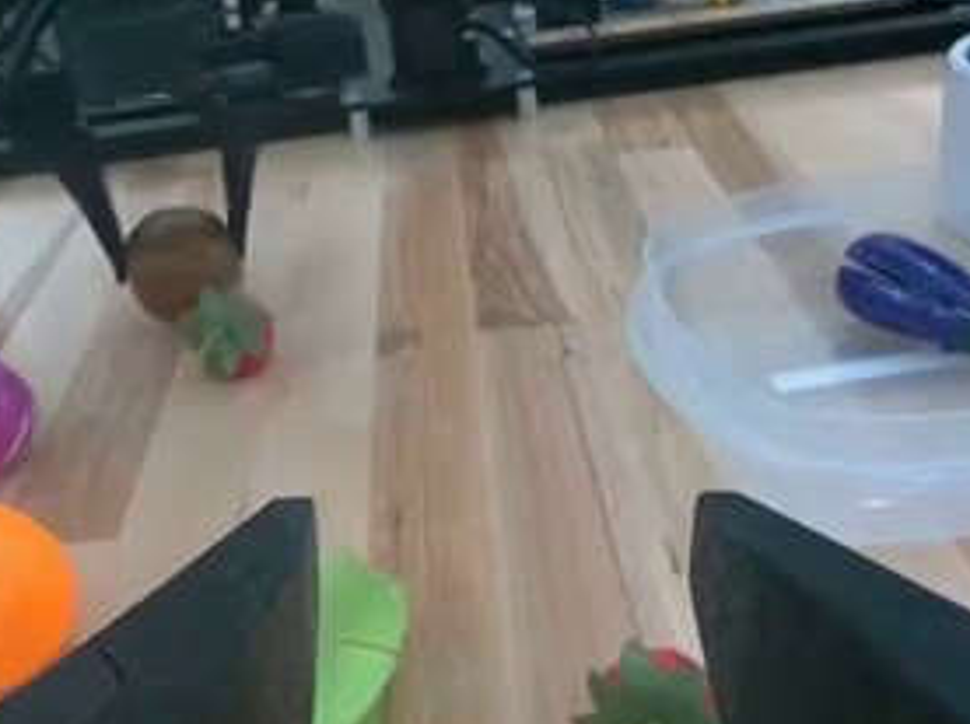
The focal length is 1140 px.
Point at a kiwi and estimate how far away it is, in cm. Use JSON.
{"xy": [180, 253], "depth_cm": 49.4}
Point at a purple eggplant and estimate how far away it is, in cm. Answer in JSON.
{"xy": [912, 295], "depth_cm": 40.1}
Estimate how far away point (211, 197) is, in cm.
66.8
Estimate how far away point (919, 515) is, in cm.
32.1
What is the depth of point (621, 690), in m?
0.264
